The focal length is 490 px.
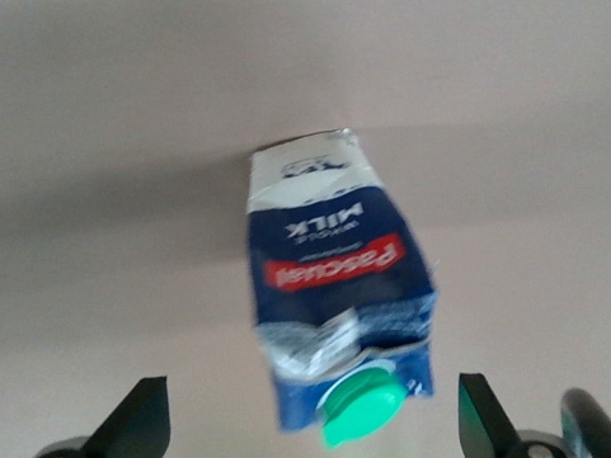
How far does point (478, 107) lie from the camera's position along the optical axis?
33.0cm

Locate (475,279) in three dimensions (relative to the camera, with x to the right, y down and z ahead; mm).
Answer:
(144, 43, 407)

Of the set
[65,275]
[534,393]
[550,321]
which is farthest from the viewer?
[534,393]

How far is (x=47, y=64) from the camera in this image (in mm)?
302

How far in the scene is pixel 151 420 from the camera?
0.470ft

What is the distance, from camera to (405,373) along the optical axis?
18.6cm

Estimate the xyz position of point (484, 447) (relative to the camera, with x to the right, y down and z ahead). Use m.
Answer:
(0.044, 0.053, 0.119)

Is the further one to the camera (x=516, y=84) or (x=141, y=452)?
(x=516, y=84)

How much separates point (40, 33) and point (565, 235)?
0.40 meters

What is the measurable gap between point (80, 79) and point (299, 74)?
0.13m

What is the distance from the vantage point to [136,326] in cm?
40.7

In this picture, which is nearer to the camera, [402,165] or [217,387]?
[402,165]

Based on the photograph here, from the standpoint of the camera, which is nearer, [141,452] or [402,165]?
[141,452]

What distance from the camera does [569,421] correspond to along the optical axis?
0.419ft

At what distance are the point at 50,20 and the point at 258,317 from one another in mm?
223

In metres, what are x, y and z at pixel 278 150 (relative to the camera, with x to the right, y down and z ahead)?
(-0.017, -0.053, 0.327)

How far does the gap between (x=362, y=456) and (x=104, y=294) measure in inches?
12.15

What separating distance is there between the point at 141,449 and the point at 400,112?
0.856 feet

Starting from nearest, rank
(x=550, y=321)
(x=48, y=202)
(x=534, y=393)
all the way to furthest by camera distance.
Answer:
(x=48, y=202) < (x=550, y=321) < (x=534, y=393)

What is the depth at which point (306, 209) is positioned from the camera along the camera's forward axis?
246 millimetres

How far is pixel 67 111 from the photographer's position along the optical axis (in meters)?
0.32

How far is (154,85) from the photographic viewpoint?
0.31 meters

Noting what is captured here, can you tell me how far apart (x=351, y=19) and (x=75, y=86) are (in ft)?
0.57
